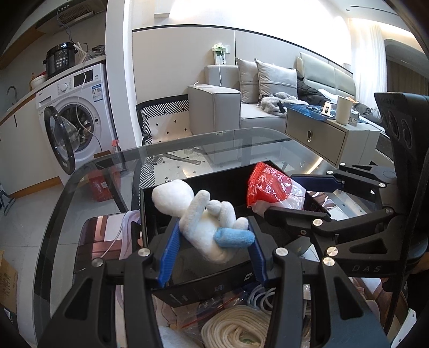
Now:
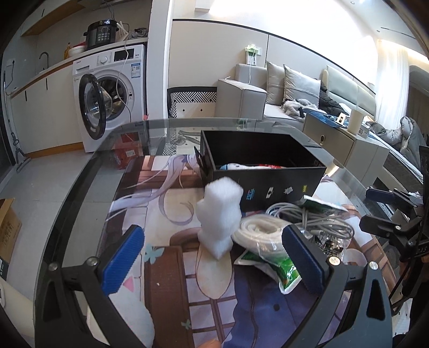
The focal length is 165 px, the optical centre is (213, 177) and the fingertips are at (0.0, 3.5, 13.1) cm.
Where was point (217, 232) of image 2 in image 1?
out of view
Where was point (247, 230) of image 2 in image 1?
[223, 345]
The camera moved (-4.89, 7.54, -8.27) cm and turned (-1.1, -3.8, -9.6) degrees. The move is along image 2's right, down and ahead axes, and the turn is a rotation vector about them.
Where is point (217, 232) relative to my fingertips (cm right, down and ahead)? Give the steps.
In image 1: out of view, so can't triangulate
Depth ≈ 14.1 cm
Right of the camera ≈ 0.4 cm
Down from the camera ≈ 4.9 cm
From the fingertips = (right, down, depth) − fingertips = (0.4, 4.9, 14.1) − (0.0, 3.5, 13.1) = (0.4, 1.4, 1.0) cm
Between the fingers? maybe
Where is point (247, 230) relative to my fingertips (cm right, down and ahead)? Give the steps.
In image 1: (223, 345)
Lens distortion: too large to triangulate
Depth ≈ 17.0 cm
Right of the camera ≈ 3.7 cm
Down from the camera ≈ 5.7 cm
From the fingertips = (right, down, depth) − fingertips = (3.7, 5.7, 17.0) − (0.0, 3.5, 13.1) = (3.7, 2.2, 3.9) cm
Between the fingers? no
